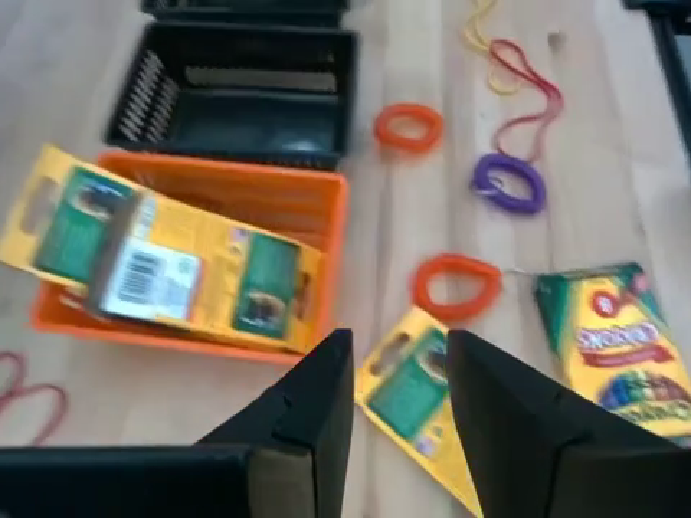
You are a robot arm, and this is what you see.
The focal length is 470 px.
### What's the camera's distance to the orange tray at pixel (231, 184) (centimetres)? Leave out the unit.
28.3

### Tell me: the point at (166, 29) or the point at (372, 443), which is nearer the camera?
point at (372, 443)

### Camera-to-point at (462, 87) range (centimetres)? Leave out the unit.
37.6

